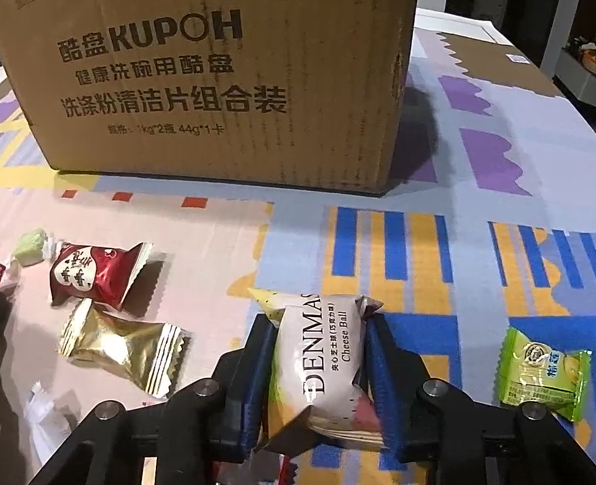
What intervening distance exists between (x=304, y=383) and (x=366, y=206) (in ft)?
0.348

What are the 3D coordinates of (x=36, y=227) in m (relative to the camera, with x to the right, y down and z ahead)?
(-0.172, -0.008, 0.173)

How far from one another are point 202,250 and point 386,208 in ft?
0.302

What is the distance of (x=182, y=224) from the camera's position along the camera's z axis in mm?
167

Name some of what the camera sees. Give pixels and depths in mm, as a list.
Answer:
- green packet (543, 373): 97 mm

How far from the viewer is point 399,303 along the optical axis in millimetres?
135

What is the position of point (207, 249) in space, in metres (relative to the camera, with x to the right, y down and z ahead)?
(-0.043, 0.004, 0.157)

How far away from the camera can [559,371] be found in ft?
0.311

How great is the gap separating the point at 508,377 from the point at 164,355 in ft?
0.430

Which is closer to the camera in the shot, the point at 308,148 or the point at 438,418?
the point at 438,418

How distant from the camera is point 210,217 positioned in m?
0.169

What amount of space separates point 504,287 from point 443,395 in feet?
0.302

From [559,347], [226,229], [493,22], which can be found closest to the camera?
[559,347]

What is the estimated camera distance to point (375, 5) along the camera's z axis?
0.092 metres

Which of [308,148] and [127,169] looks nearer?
[308,148]

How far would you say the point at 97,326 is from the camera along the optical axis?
0.401 ft

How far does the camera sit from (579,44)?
1273 mm

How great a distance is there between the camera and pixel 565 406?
91 millimetres
